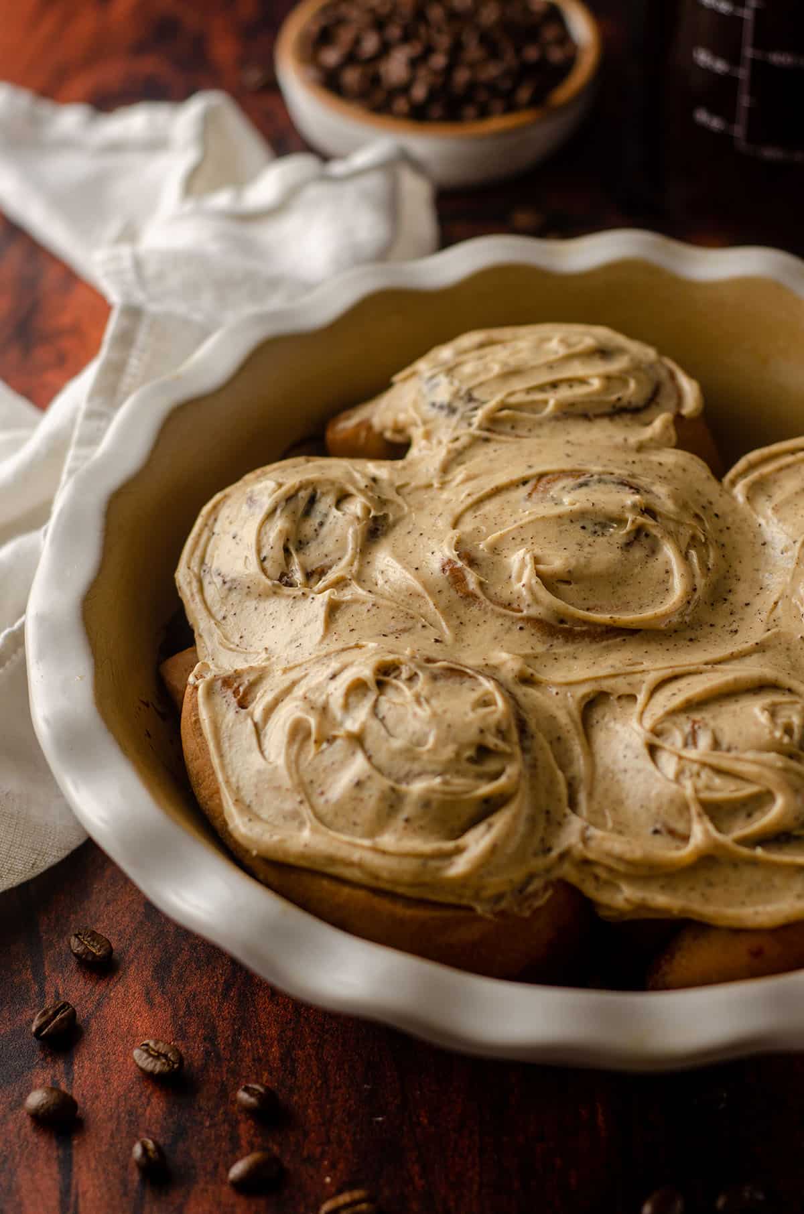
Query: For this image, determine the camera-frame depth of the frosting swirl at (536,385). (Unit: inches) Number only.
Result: 19.9
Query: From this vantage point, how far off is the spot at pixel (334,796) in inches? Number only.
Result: 16.7
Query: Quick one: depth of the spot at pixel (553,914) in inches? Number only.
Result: 16.6
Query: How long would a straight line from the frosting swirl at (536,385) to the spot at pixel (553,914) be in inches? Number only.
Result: 6.1
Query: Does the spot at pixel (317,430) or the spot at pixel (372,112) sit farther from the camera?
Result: spot at pixel (372,112)
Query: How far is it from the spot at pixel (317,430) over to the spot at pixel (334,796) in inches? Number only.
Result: 6.1
